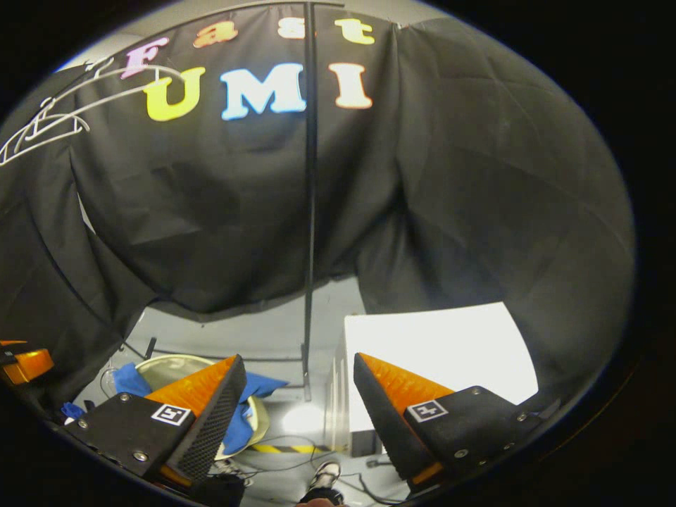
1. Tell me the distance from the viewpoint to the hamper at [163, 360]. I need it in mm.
411
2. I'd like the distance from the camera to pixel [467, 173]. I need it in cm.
62.4
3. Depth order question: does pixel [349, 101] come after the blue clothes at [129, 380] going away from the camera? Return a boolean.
true
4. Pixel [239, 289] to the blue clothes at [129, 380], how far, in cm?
76.9
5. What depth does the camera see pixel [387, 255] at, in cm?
120.7
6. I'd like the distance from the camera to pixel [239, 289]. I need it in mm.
1031
